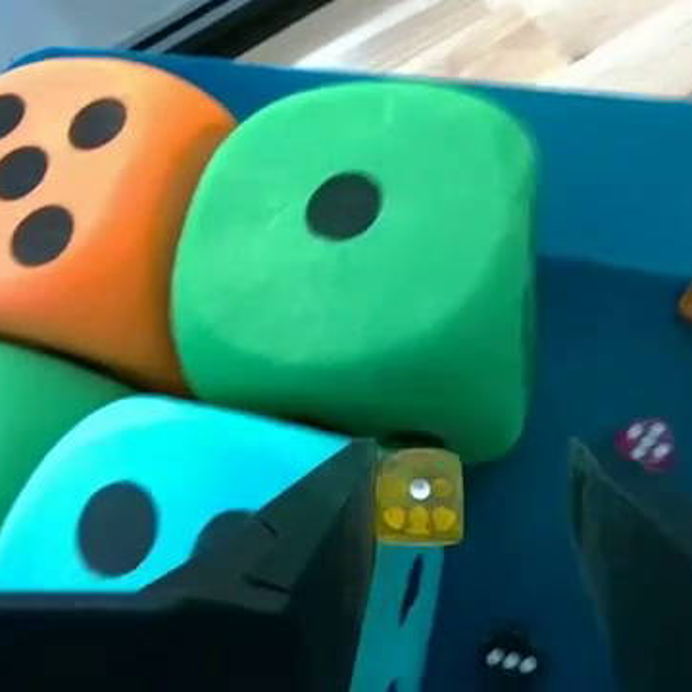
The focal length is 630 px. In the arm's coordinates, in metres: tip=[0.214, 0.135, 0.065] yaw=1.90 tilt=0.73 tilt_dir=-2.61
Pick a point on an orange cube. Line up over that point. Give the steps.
Orange cube: at (29, 193)
Going straight down, the gripper lands at: (502, 514)
Error right in the picture ≈ -0.107 m
Error up in the picture ≈ 0.069 m
Picture right, in the arm's axes = (cos(yaw), sin(yaw)) = (cos(1.90), sin(1.90)) = (-0.323, 0.946)
Picture up, in the arm's axes = (-sin(yaw), cos(yaw)) = (-0.946, -0.323)
Move = error right × picture right + error up × picture up = -0.107 × (-0.323, 0.946) + 0.069 × (-0.946, -0.323) = (-0.031, -0.124) m
New position = tip + move = (0.214, 0.135) + (-0.031, -0.124) = (0.183, 0.011) m
Distance to move = √((-0.031)² + (-0.124)²) = 0.128 m
Lined up before moving (within 0.02 m)? 0.128 ≥ 0.02, so no
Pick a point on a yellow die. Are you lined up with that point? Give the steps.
Yellow die: at (418, 494)
Going straight down, the gripper lands at: (502, 514)
Error right in the picture ≈ -0.010 m
Error up in the picture ≈ -0.006 m (as if seen from straight overhead; perspective puts the point's pixel above the landing spot)
Picture right, in the arm's axes = (cos(yaw), sin(yaw)) = (cos(1.90), sin(1.90)) = (-0.323, 0.946)
Picture up, in the arm's axes = (-sin(yaw), cos(yaw)) = (-0.946, -0.323)
Move = error right × picture right + error up × picture up = -0.010 × (-0.323, 0.946) + (-0.006) × (-0.946, -0.323) = (0.009, -0.008) m
New position = tip + move = (0.214, 0.135) + (0.009, -0.008) = (0.223, 0.127) m
Distance to move = √(0.009² + (-0.008)²) = 0.012 m
Lined up (within 0.02 m)? 0.012 < 0.02, so yes
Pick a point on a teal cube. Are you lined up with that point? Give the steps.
Teal cube: at (125, 519)
Going straight down, the gripper lands at: (502, 514)
Error right in the picture ≈ -0.066 m
Error up in the picture ≈ -0.009 m
Picture right, in the arm's axes = (cos(yaw), sin(yaw)) = (cos(1.90), sin(1.90)) = (-0.323, 0.946)
Picture up, in the arm's axes = (-sin(yaw), cos(yaw)) = (-0.946, -0.323)
Move = error right × picture right + error up × picture up = -0.066 × (-0.323, 0.946) + (-0.009) × (-0.946, -0.323) = (0.030, -0.060) m
New position = tip + move = (0.214, 0.135) + (0.030, -0.060) = (0.244, 0.075) m
Distance to move = √(0.030² + (-0.060)²) = 0.067 m
Lined up (within 0.02 m)? 0.067 ≥ 0.02, so no
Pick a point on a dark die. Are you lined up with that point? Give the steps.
Dark die: at (512, 660)
Going straight down, the gripper lands at: (502, 514)
Error right in the picture ≈ 0.001 m
Error up in the picture ≈ -0.040 m
Picture right, in the arm's axes = (cos(yaw), sin(yaw)) = (cos(1.90), sin(1.90)) = (-0.323, 0.946)
Picture up, in the arm's axes = (-sin(yaw), cos(yaw)) = (-0.946, -0.323)
Move = error right × picture right + error up × picture up = 0.001 × (-0.323, 0.946) + (-0.040) × (-0.946, -0.323) = (0.038, 0.014) m
New position = tip + move = (0.214, 0.135) + (0.038, 0.014) = (0.252, 0.149) m
Distance to move = √(0.038² + 0.014²) = 0.040 m
Lined up (within 0.02 m)? 0.040 ≥ 0.02, so no
